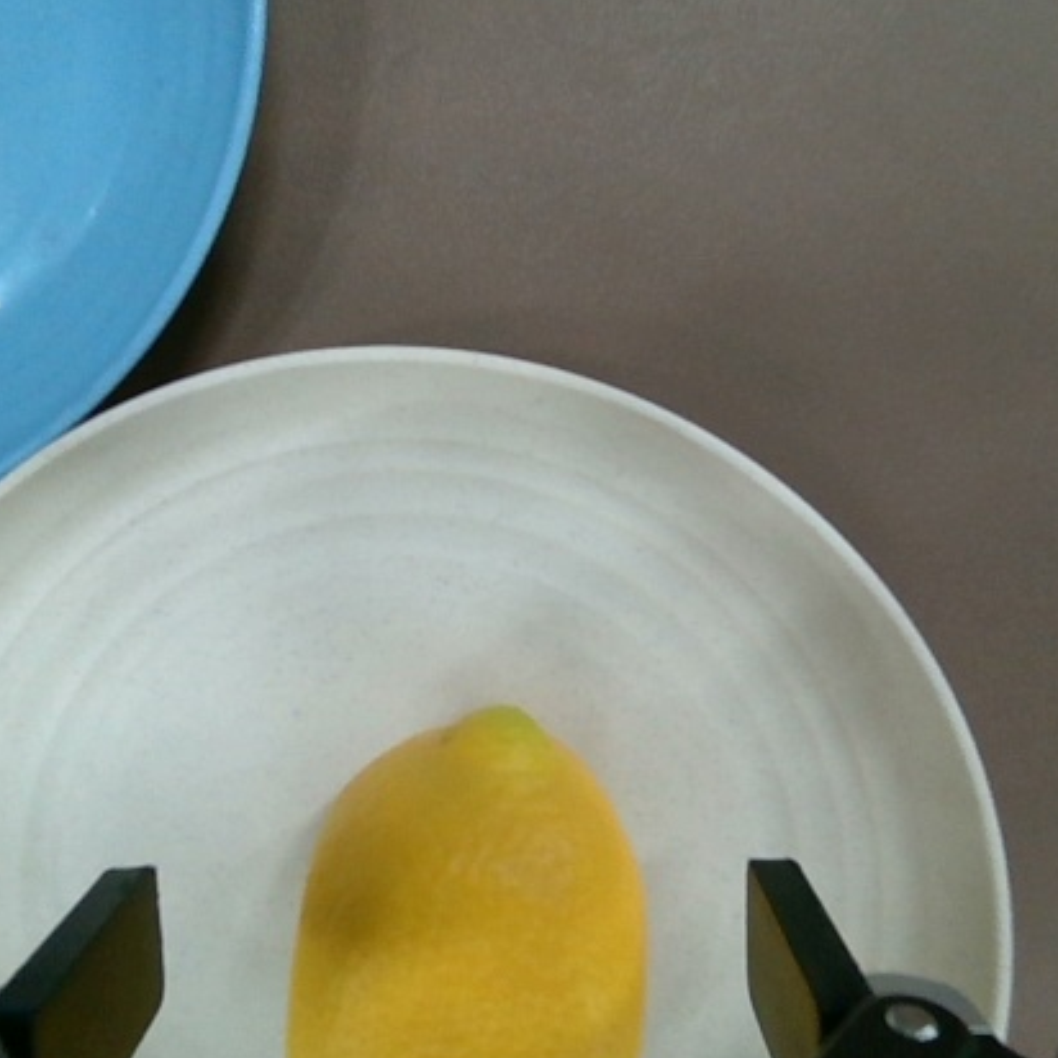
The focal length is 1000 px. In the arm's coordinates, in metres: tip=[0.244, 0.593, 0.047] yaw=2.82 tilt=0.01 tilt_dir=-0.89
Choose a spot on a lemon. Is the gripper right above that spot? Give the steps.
Lemon: pixel (468, 923)
Where the gripper would land: (454, 879)
Gap right in the picture ≈ 0.004 m
Gap up in the picture ≈ 0.001 m
Picture right, in the arm's axes = (cos(yaw), sin(yaw)) = (cos(2.82), sin(2.82)) = (-0.949, 0.316)
Picture up, in the arm's axes = (-sin(yaw), cos(yaw)) = (-0.316, -0.949)
Move = gap right * picture right + gap up * picture up = 0.004 * (-0.949, 0.316) + 0.001 * (-0.316, -0.949) = (-0.004, 0.000) m
Target = tip + move = (0.244, 0.593) + (-0.004, 0.000) = (0.240, 0.593) m
Distance to move = sqrt((-0.004)^2 + 0.000^2) = 0.004 m
Lined up (within 0.02 m)? 0.004 < 0.02, so yes
